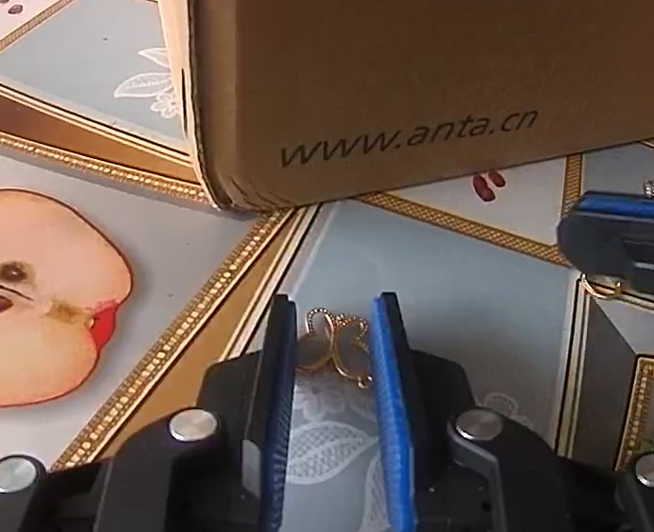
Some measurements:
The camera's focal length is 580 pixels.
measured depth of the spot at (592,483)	7.4 cm
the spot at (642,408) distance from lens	12.7 cm
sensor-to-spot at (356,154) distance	14.2 cm
